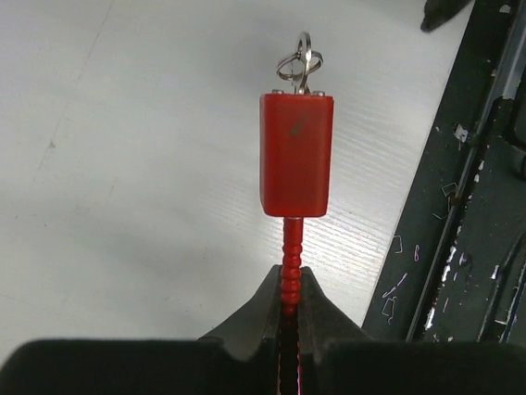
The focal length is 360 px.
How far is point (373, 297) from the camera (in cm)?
27.2
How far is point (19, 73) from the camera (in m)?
0.231
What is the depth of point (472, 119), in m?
0.287
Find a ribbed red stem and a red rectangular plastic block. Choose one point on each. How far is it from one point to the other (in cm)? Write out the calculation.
Ribbed red stem: pixel (293, 224), depth ≈ 9.8 cm
Red rectangular plastic block: pixel (294, 121), depth ≈ 8.6 cm
Gap in the image plane ≈ 2.5 cm
Depth gap = 9.8 − 8.6 = 1.2 cm
Straight-line distance = √(gap in the image plane² + depth gap²) = √(2.5² + 1.2²) = 2.8 cm
